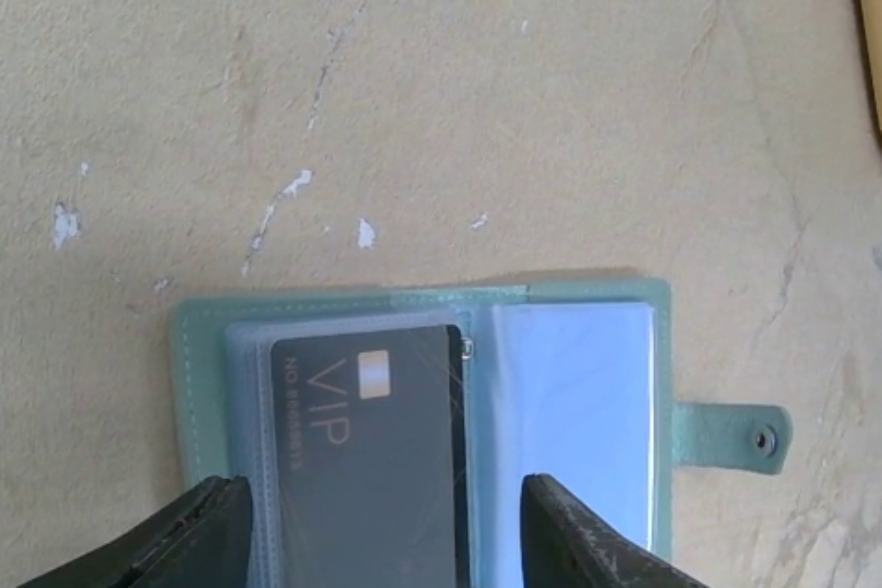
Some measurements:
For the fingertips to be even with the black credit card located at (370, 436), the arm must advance 33 mm.
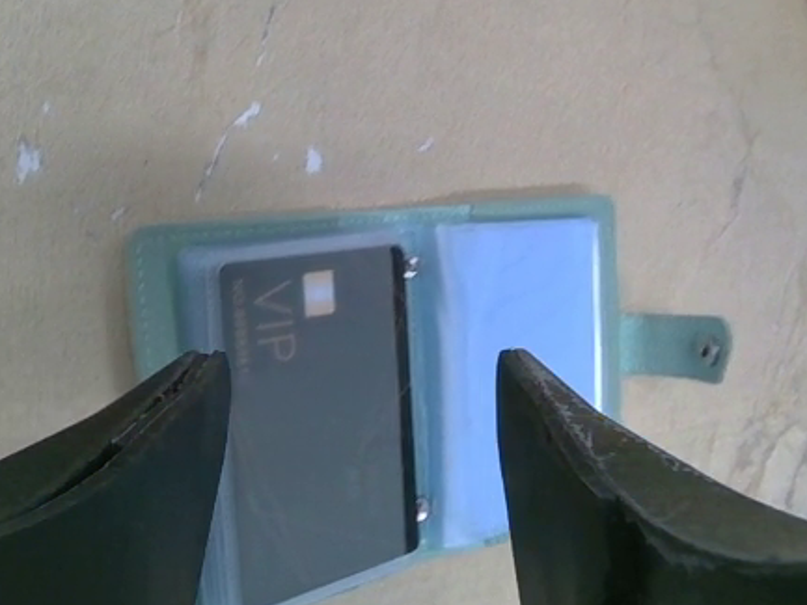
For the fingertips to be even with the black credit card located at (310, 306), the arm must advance 40 mm.
